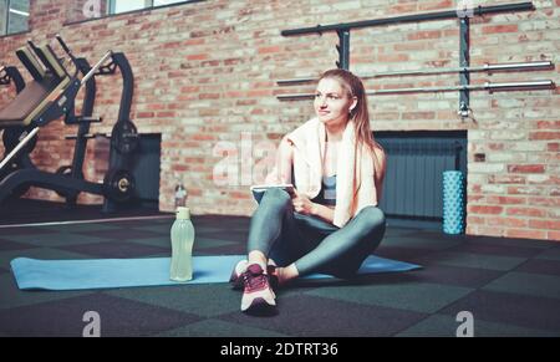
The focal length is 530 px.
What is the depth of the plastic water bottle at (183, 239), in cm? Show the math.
Edge pixels: (183, 206), (181, 282)
Real span ≈ 31.8 cm
Span in the image = √((183 - 181)² + (282 - 206)²) = 76 px
Depth = focal length · real span / span in the image = 530 · 31.8 / 76 = 221.8 cm
